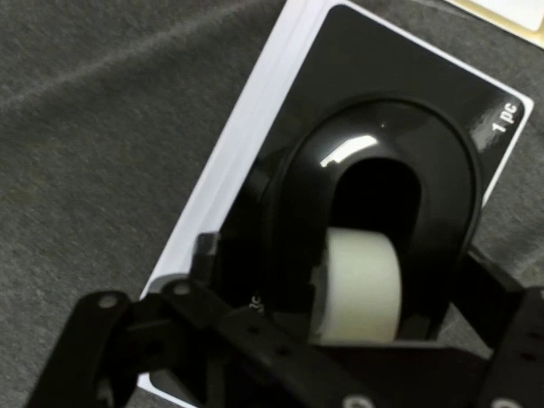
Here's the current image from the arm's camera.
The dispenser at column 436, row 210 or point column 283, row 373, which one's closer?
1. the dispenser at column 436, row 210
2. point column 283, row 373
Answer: 2
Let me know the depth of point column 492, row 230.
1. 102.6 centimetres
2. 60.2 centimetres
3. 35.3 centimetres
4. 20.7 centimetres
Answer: 4
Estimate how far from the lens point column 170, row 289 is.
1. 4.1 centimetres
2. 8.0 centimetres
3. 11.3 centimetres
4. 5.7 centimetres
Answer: 3
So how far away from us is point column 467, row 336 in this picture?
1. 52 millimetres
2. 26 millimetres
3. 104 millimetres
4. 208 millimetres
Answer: 4
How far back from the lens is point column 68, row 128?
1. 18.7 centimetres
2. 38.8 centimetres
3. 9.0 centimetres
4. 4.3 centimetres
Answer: 1
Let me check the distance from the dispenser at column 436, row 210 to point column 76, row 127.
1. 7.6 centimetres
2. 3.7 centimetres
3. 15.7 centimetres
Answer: 3
